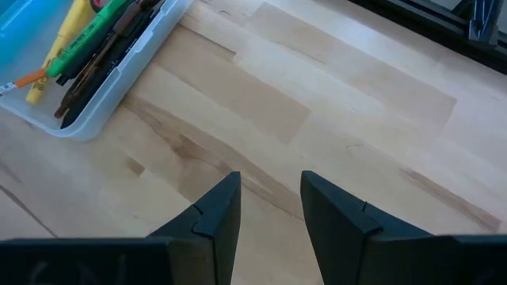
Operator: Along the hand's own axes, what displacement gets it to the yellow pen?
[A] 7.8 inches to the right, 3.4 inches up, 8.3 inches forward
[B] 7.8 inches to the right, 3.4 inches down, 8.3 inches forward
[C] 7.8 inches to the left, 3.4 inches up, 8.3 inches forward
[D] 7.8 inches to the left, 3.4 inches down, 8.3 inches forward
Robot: [C]
